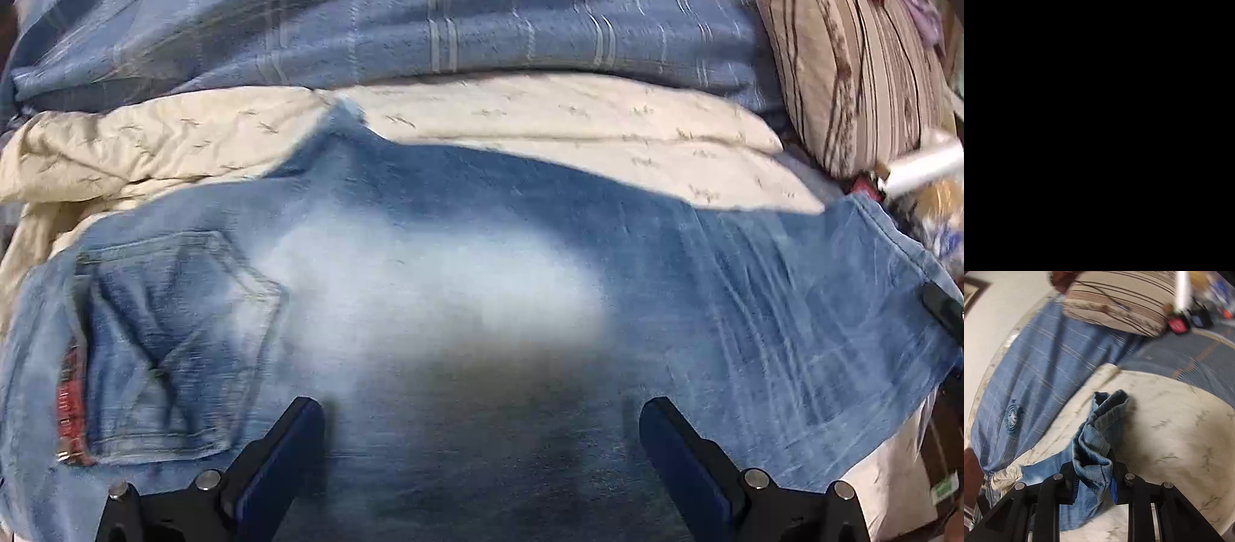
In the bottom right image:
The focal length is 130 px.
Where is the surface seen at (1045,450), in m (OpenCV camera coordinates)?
(-0.184, 0.148, 0.390)

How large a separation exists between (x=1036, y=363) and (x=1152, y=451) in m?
0.517

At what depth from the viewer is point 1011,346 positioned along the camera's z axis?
468mm

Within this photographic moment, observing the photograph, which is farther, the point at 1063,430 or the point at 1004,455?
the point at 1004,455

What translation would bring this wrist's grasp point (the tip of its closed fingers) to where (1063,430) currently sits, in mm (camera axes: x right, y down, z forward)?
(-101, 23, 241)

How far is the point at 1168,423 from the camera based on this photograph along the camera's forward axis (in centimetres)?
14.7

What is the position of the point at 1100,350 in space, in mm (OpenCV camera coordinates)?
(5, -202, 428)

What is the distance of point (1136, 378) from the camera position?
0.260 meters

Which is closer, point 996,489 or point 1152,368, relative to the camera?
point 1152,368

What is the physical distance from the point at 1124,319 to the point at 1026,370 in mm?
427

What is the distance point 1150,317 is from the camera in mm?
257

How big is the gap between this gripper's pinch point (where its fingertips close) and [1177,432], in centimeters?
10.2

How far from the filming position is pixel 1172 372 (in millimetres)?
192

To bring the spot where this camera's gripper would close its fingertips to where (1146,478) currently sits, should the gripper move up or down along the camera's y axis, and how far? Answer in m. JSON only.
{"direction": "down", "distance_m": 0.033}

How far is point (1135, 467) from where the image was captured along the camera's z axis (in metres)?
0.142

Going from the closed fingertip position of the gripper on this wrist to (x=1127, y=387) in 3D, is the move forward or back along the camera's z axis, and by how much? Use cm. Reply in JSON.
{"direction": "forward", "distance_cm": 13.8}

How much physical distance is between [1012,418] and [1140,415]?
52.6cm

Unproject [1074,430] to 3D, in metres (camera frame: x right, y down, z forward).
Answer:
(-0.061, 0.060, 0.308)

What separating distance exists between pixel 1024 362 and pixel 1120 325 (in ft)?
1.345

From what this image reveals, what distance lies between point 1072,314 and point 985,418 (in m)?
0.663

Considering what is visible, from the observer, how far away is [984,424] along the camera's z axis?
49.6 cm

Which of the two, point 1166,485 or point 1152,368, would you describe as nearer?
point 1166,485

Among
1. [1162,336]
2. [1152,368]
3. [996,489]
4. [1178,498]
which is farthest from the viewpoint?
[996,489]

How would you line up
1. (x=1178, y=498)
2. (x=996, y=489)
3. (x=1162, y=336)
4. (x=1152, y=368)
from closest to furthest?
1. (x=1178, y=498)
2. (x=1152, y=368)
3. (x=1162, y=336)
4. (x=996, y=489)

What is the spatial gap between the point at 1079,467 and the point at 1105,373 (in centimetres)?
28.6

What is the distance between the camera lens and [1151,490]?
64mm

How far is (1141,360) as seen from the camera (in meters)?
0.292
